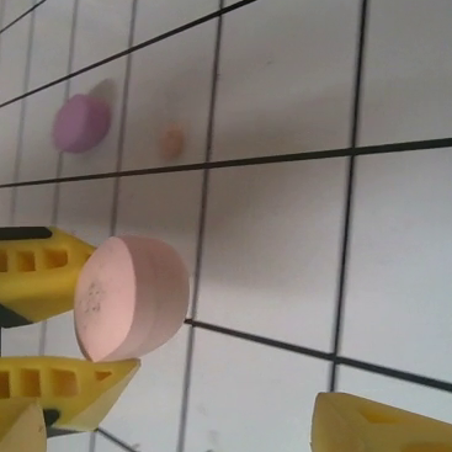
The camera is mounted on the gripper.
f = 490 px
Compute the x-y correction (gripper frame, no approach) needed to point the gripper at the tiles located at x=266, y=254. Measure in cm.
right: 5.2 / down: 5.5
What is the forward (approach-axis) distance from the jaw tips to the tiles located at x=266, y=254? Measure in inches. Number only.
6.7
